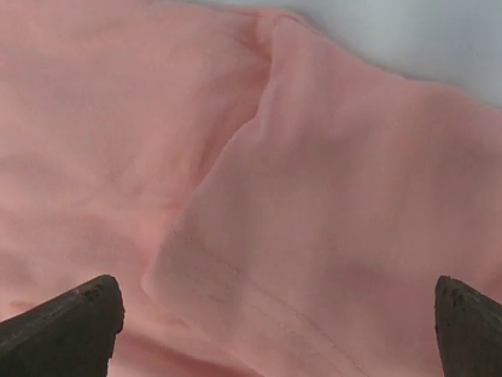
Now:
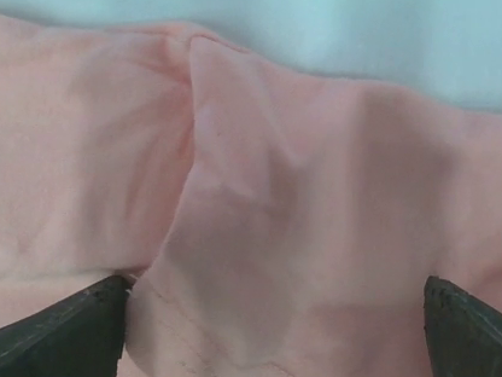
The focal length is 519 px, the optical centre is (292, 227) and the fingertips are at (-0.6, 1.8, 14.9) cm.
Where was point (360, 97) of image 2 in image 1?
[410, 91]
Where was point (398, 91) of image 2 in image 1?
[447, 91]
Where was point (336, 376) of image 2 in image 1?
[356, 335]
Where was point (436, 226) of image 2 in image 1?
[464, 214]
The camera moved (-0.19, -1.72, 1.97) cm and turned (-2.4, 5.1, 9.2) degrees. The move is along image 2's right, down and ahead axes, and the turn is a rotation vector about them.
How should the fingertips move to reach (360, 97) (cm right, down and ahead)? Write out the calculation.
Match in image 1: (410, 91)
Lens distortion: small
Corrected for the turn = (410, 91) rotated by (2.4, -5.1, -9.2) degrees = (339, 56)
Parallax in y = 56 - 97 = -41 px
Pixels from centre = 56 - 227 = -171 px
Depth = (focal length × move down - pixels from centre × move ahead) / parallax = (519 × (-1.72) - (-171) × 1.97) / (-41) = (-892.68 - (-336.87)) / (-41) = -555.81 / (-41) = 13.6 cm
Right of the camera = (x - centre x) × depth / focal length = (360 - 292) × 13.6 / 519 = 1.8 cm
Down from the camera = (y - centre y) × depth / focal length = (97 - 227) × 13.6 / 519 = -3.4 cm
From the fingertips = (right, down, depth) - fingertips = (1.8, -3.4, 13.6) - (-0.6, 1.8, 14.9) = (2.4, -5.2, -1.3) cm
Is that point where the fingertips would close? no
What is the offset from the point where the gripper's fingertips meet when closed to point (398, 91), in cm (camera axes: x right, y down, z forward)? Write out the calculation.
Match in image 1: (447, 91)
Lens distortion: small
Corrected for the turn = (447, 91) rotated by (2.4, -5.1, -9.2) degrees = (375, 51)
Parallax in y = 51 - 91 = -40 px
Pixels from centre = 51 - 227 = -176 px
Depth = (focal length × move down - pixels from centre × move ahead) / parallax = (519 × (-1.72) - (-176) × 1.97) / (-40) = (-892.68 - (-346.72)) / (-40) = -545.96 / (-40) = 13.6 cm
Right of the camera = (x - centre x) × depth / focal length = (398 - 292) × 13.6 / 519 = 2.8 cm
Down from the camera = (y - centre y) × depth / focal length = (91 - 227) × 13.6 / 519 = -3.6 cm
From the fingertips = (right, down, depth) - fingertips = (2.8, -3.6, 13.6) - (-0.6, 1.8, 14.9) = (3.4, -5.4, -1.3) cm
Is that point where the fingertips would close? no
